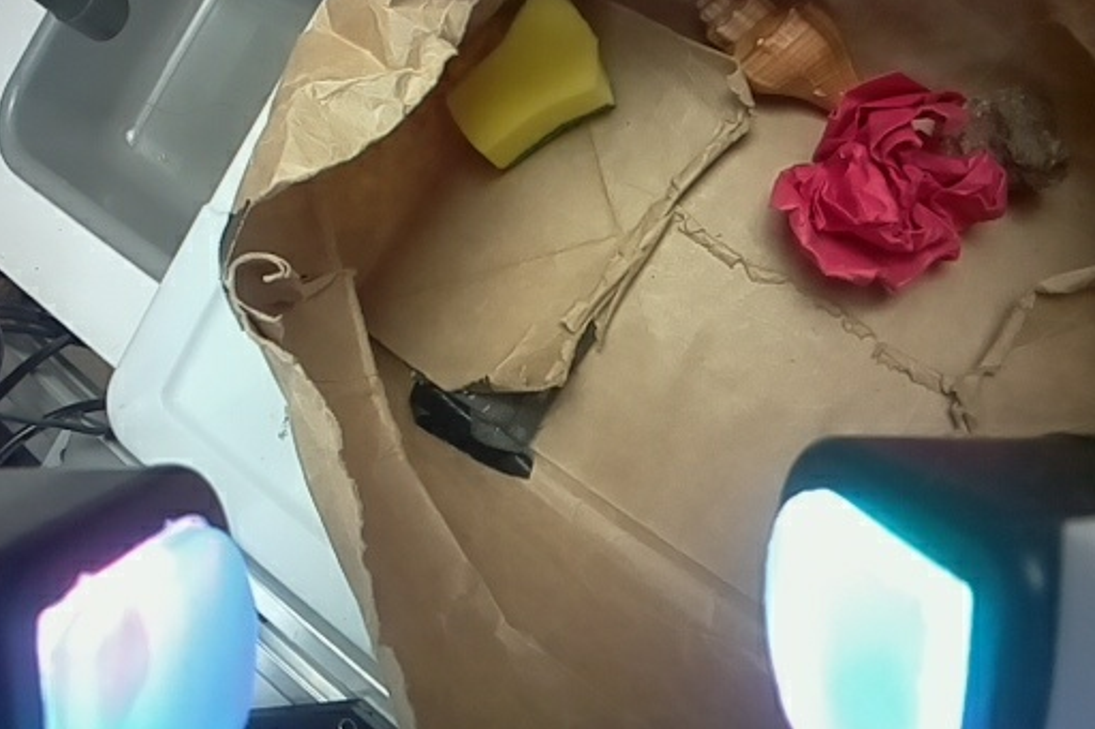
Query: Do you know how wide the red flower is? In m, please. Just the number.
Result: 0.054
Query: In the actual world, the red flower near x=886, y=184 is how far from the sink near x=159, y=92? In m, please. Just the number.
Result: 0.394
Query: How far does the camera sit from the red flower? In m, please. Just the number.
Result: 0.184
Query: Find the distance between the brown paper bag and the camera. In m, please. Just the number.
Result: 0.173
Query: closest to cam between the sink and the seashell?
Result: seashell
